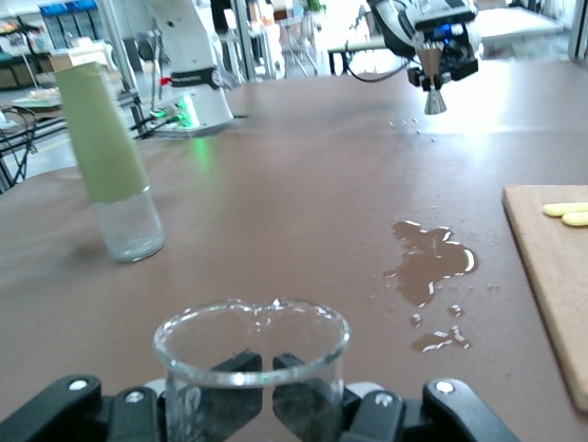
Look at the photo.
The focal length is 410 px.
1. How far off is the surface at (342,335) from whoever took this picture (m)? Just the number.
0.140
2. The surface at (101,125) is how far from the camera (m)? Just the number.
0.450
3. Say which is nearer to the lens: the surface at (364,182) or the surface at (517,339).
surface at (517,339)
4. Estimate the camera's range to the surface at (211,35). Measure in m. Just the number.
1.003
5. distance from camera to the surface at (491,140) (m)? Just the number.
0.737
